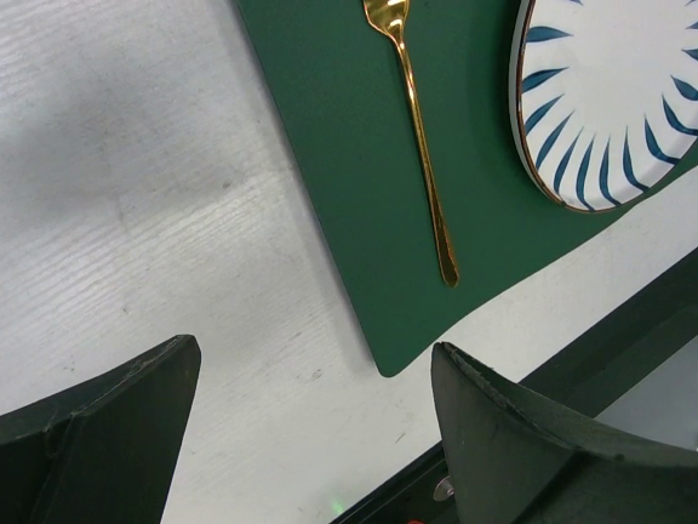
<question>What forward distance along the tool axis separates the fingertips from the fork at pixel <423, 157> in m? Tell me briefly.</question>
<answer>Looks like 0.136 m.</answer>
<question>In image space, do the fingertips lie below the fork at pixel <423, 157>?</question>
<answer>Yes.</answer>
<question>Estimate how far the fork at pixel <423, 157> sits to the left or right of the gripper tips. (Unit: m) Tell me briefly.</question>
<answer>Maybe 0.053 m right.</answer>
